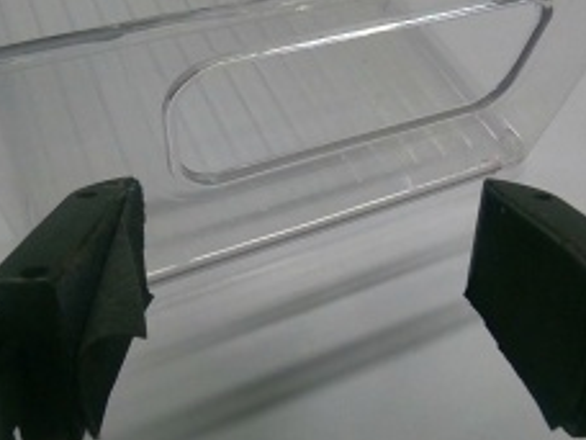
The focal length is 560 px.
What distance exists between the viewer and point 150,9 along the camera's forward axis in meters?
0.21

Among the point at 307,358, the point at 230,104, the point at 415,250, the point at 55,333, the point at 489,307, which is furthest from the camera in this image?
the point at 230,104

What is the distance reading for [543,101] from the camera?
0.17m

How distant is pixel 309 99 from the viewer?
19.3cm

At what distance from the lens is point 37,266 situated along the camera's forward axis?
74 mm

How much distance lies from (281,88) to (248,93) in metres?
0.01

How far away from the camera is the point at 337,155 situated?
180 millimetres

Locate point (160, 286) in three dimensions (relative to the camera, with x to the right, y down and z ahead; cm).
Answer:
(-3.5, 1.8, 14.8)

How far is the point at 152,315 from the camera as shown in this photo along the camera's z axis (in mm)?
143

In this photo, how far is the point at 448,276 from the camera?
0.16 m

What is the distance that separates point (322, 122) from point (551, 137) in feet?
0.27

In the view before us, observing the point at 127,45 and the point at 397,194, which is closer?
the point at 127,45

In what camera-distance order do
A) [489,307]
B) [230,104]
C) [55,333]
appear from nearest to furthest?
[55,333] → [489,307] → [230,104]

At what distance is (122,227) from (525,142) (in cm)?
15.0

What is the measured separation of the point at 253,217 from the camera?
0.536 ft

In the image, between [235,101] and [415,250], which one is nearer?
[415,250]

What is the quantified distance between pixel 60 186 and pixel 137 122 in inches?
0.74

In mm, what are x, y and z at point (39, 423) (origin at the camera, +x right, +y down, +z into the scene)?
(-36, 29, 76)

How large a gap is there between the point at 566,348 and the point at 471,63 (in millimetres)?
156

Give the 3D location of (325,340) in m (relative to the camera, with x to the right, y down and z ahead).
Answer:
(0.008, 0.032, 0.145)

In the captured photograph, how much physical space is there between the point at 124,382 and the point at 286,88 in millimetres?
111

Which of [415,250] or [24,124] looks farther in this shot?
[415,250]

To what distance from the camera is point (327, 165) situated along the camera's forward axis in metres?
0.18
